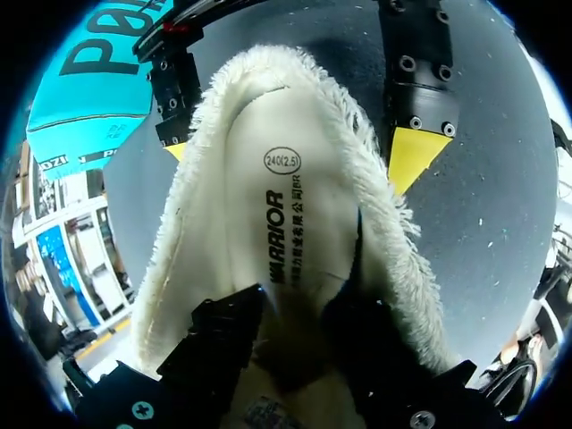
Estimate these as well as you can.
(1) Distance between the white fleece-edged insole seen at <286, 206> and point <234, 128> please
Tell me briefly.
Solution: I'd say 4.2 cm.
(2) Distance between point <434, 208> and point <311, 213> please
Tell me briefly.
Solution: I'd say 6.4 cm.
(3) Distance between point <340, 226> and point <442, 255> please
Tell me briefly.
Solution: I'd say 6.5 cm.
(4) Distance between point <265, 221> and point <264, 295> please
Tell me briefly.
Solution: I'd say 4.0 cm.
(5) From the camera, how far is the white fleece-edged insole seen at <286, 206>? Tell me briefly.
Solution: It's roughly 8.1 cm from the lens.
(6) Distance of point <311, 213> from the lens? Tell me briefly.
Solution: The camera is 8.0 cm from point <311, 213>.
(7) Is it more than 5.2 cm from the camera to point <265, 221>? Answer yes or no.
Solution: yes
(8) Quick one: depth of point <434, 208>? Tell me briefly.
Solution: It's 7.5 cm away.
